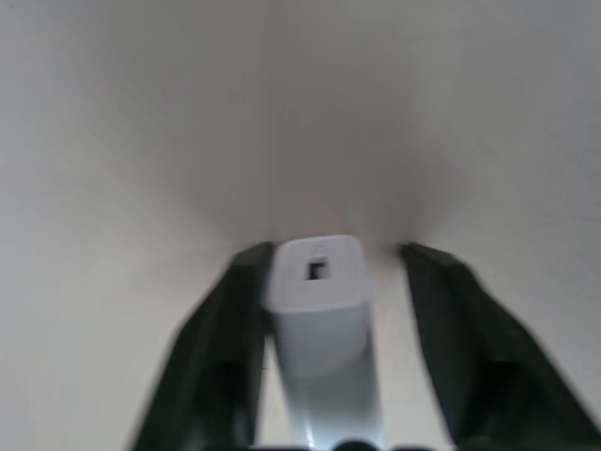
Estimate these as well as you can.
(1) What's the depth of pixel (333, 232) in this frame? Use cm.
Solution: 11
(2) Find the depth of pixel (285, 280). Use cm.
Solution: 9
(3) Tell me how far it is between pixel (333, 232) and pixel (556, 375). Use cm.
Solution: 6
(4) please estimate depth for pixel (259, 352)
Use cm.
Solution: 8
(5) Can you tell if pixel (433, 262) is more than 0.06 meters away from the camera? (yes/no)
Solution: Yes
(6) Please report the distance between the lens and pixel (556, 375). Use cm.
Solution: 7
